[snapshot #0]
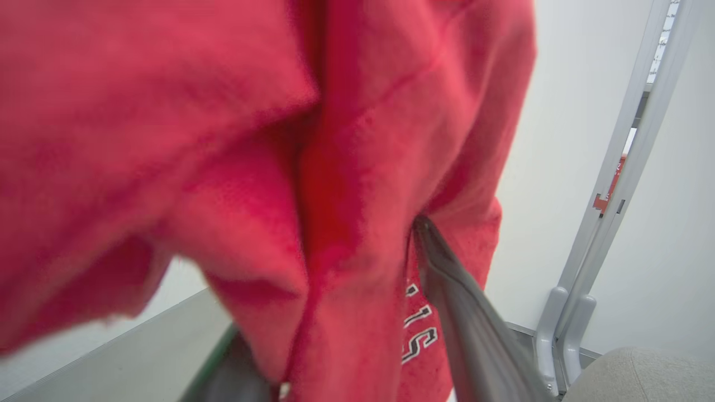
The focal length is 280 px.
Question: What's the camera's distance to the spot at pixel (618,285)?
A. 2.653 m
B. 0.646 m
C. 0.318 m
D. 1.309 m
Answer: B.

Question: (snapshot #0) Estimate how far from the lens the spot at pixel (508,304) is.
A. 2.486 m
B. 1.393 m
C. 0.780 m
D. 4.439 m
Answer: C.

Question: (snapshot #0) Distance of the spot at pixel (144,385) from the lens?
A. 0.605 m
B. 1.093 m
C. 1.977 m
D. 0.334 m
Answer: A.

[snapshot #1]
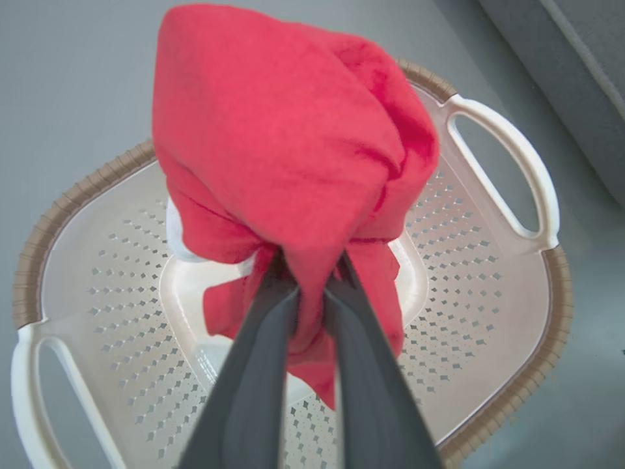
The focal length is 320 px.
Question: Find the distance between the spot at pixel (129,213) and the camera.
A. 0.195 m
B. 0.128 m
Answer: A.

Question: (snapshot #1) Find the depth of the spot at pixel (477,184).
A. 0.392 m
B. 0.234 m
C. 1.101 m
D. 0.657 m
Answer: B.

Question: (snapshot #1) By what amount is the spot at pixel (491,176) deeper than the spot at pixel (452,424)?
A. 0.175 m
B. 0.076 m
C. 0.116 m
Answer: A.

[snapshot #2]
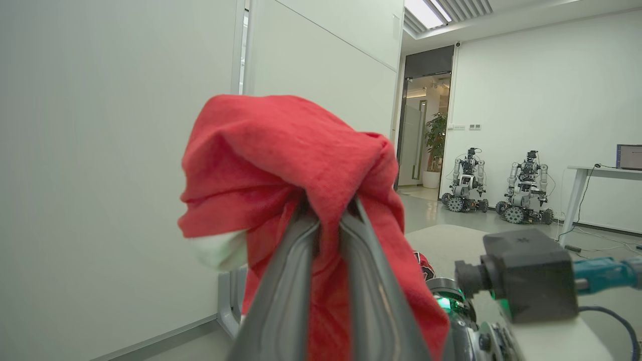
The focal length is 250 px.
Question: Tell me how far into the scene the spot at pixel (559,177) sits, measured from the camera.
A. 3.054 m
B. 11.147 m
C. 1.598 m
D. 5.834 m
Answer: A.

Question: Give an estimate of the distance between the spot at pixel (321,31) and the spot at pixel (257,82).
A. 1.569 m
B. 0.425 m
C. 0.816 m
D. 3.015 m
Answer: B.

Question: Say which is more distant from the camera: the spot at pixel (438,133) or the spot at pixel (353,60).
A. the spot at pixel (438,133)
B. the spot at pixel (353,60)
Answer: A.

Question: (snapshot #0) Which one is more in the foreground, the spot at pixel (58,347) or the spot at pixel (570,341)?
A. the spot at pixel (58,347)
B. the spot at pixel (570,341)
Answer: A.

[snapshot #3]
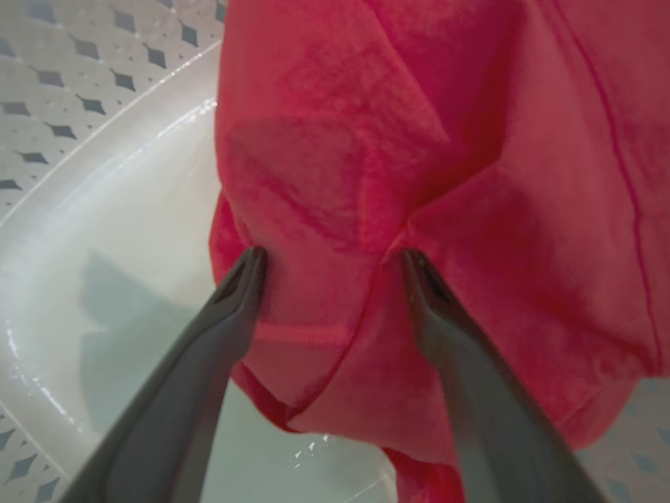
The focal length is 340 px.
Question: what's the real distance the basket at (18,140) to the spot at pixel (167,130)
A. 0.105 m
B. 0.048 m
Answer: B.

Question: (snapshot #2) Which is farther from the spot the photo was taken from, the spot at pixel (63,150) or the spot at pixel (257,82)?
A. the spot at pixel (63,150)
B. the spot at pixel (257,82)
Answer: B.

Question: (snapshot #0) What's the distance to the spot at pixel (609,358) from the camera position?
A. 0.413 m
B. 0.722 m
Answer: A.

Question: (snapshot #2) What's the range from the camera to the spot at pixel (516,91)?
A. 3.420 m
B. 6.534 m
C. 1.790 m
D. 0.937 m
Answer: A.

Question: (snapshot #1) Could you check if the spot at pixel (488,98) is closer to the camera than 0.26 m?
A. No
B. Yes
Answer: A.

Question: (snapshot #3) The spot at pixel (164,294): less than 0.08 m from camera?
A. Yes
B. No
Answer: B.

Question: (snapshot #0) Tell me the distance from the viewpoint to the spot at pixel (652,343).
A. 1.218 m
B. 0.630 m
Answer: B.

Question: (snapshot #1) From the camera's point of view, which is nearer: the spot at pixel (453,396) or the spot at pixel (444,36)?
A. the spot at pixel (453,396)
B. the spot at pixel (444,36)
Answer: A.

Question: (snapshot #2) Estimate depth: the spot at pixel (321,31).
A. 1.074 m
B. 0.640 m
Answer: A.

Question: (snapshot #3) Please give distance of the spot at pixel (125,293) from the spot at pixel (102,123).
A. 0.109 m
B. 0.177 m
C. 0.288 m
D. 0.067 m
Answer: D.

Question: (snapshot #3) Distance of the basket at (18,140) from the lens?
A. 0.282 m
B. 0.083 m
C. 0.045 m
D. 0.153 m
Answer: B.

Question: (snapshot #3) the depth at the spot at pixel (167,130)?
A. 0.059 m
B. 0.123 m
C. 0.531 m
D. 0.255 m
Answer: B.

